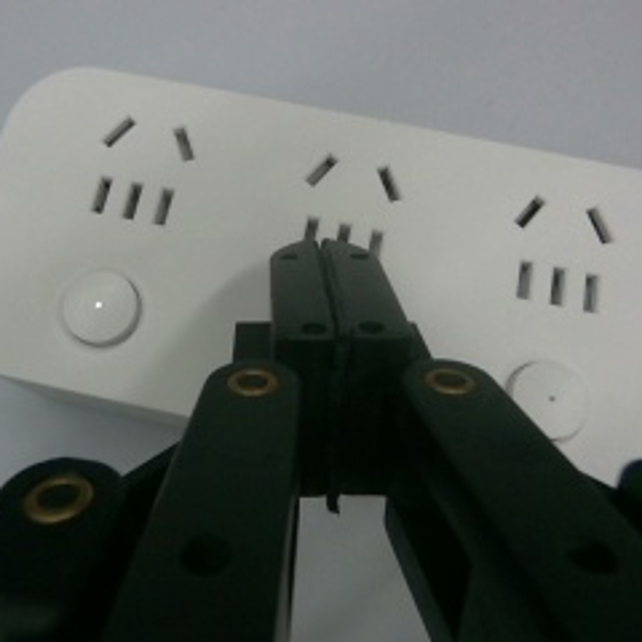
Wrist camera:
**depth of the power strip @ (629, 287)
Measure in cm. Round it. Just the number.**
11

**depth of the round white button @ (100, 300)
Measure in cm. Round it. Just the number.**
11

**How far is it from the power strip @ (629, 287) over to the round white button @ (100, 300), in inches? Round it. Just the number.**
4

